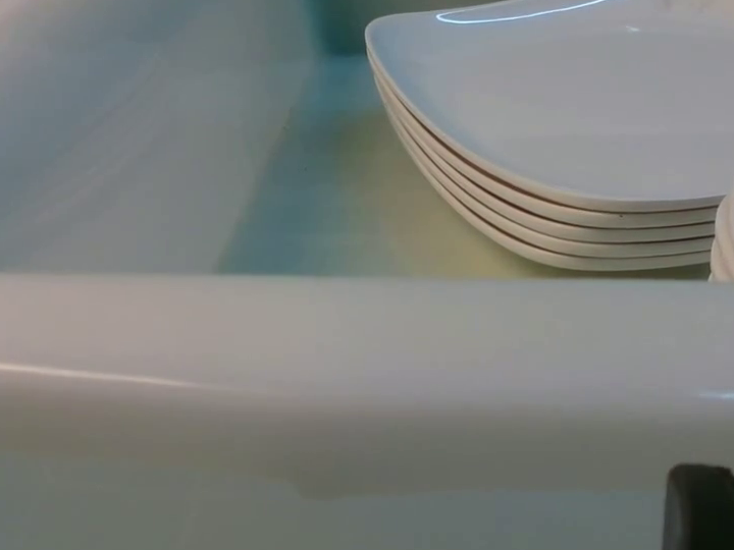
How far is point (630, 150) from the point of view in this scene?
1.242ft

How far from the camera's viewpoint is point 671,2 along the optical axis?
497 mm

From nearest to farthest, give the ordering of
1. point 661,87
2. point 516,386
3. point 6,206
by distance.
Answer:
point 516,386
point 6,206
point 661,87

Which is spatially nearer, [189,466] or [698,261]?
[189,466]

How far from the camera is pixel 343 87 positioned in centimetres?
55.6

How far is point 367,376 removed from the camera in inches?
4.55

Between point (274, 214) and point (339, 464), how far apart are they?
1.063ft

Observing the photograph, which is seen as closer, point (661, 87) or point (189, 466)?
point (189, 466)

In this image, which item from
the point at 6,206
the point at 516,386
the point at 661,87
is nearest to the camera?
the point at 516,386

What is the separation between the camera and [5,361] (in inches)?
4.96

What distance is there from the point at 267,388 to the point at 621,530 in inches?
2.33

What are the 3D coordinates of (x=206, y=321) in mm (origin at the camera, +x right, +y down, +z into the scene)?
(-21, 6, 127)

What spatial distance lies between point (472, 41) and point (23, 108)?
26.4 cm

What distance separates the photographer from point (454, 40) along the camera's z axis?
0.476 meters

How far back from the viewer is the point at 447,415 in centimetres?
11.2

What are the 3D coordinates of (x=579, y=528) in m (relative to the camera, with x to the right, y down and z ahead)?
(0.032, 0.039, 0.137)

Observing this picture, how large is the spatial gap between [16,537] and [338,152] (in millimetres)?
334

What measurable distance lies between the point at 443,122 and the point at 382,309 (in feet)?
0.945

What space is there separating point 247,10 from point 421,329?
369 millimetres

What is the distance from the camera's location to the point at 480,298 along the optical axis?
123 millimetres

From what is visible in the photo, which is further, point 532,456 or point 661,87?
point 661,87

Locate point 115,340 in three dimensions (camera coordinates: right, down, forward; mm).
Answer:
(-33, 9, 126)

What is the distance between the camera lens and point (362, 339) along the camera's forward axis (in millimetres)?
120
